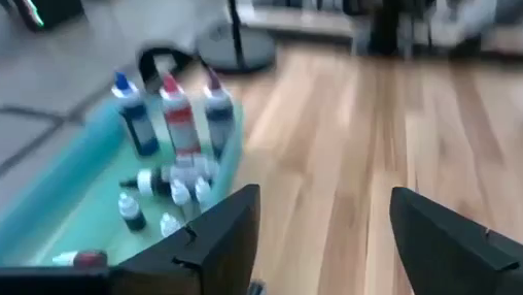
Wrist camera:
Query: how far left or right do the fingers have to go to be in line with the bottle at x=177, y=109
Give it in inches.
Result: 6.5 inches to the left
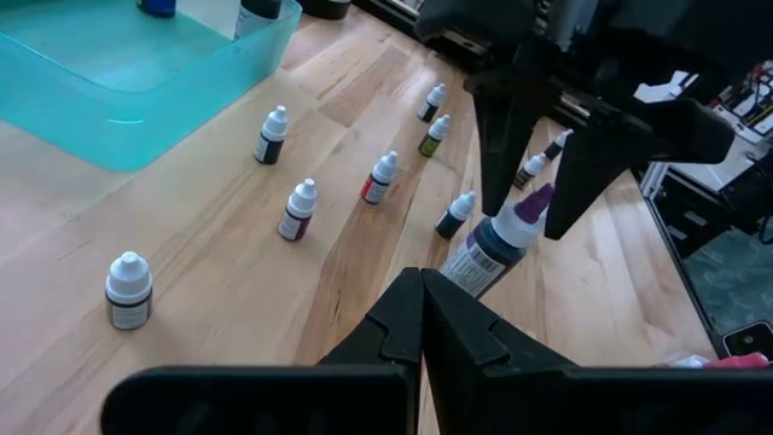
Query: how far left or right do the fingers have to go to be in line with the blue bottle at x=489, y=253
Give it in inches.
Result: 2.0 inches to the right
